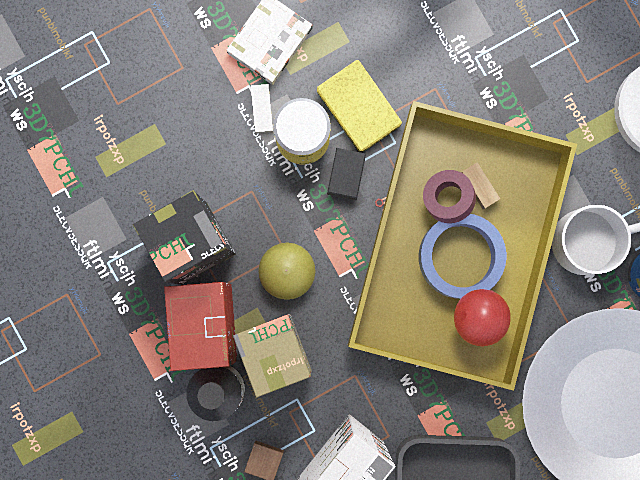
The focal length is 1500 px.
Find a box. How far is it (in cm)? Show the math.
Location: (273, 355)
Edges: (261, 325), (284, 386)
Span in the image = √((284 − 261)² + (386 − 325)²) = 65 px
Actual span ≈ 7.1 cm
Depth = focal length × actual span / span in the image = 1500 × 7.1 / 65 = 163.8 cm
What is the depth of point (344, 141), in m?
1.848
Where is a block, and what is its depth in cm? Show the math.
Location: (481, 186)
Edges: (469, 168), (490, 203)
Span in the image = √((490 − 469)² + (203 − 168)²) = 41 px
Actual span ≈ 5.0 cm
Depth = focal length × actual span / span in the image = 1500 × 5.0 / 41 = 182.9 cm
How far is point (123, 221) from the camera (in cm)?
184.3
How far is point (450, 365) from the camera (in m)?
1.833
